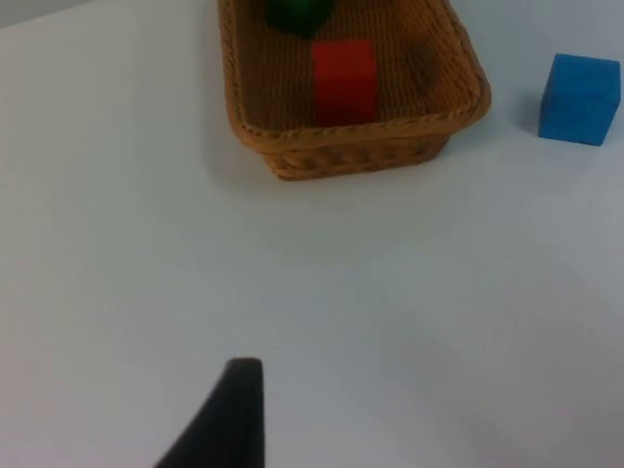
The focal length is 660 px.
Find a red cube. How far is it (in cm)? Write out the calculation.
Pixel: (343, 63)
Edges: (315, 84), (375, 80)
Apparent size = sqrt((375 - 315)**2 + (84 - 80)**2) = 60 px
Real size ~ 4.7 cm
Depth = focal length * real size / apparent size = 660 * 4.7 / 60 = 51.7 cm
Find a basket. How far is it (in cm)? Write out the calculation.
Pixel: (434, 92)
Edges: (224, 66), (469, 46)
Apparent size = sqrt((469 - 224)**2 + (66 - 46)**2) = 246 px
Real size ~ 19.5 cm
Depth = focal length * real size / apparent size = 660 * 19.5 / 246 = 52.3 cm
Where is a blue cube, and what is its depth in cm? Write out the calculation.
Pixel: (582, 98)
Edges: (575, 141), (587, 57)
Apparent size = sqrt((587 - 575)**2 + (141 - 57)**2) = 85 px
Real size ~ 6.6 cm
Depth = focal length * real size / apparent size = 660 * 6.6 / 85 = 51.2 cm
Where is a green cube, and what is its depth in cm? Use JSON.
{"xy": [300, 3], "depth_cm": 60.9}
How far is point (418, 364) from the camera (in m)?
0.428
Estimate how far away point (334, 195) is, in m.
0.524
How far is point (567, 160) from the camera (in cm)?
53.4
